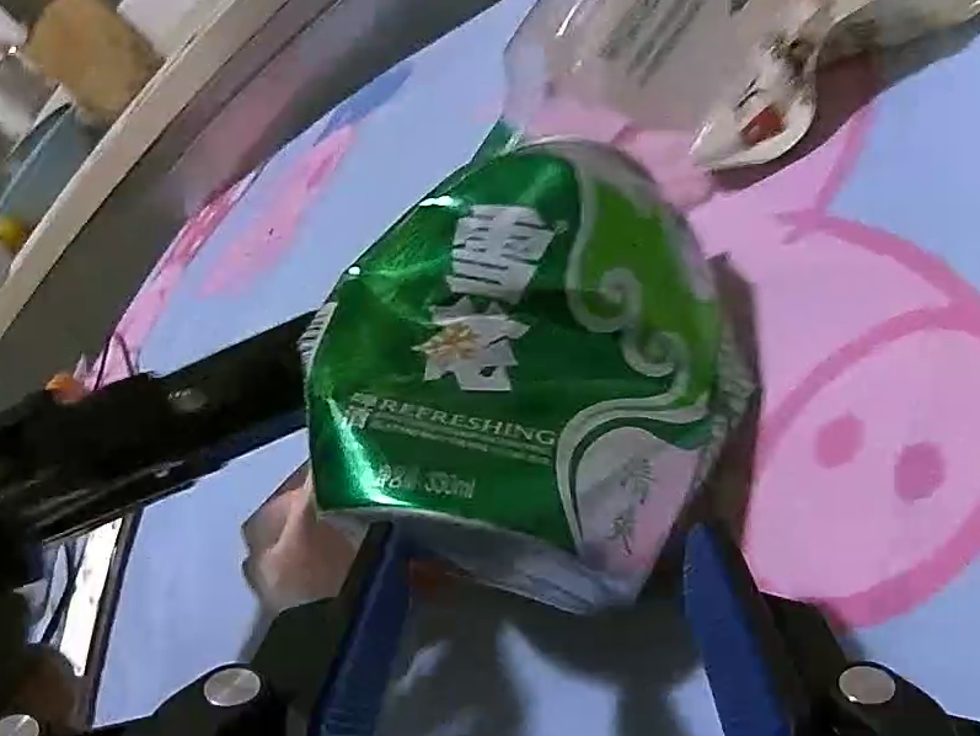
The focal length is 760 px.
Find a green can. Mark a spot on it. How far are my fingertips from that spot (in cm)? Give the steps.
Where the fingertips would meet: at (547, 566), depth ≈ 12.9 cm
Green can: at (531, 383), depth ≈ 13.0 cm
Forward = object depth - fingertip depth = 13.0 - 12.9 = 0.1 cm
Right of the fingertips ≈ -0.3 cm
Down from the fingertips ≈ -3.2 cm
Total distance = √(forward² + right² + down²) = √(0.1² + (-0.3)² + (-3.2)²) = 3.2 cm
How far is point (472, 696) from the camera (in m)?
0.171
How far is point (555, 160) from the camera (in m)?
0.149
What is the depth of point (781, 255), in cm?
18.0
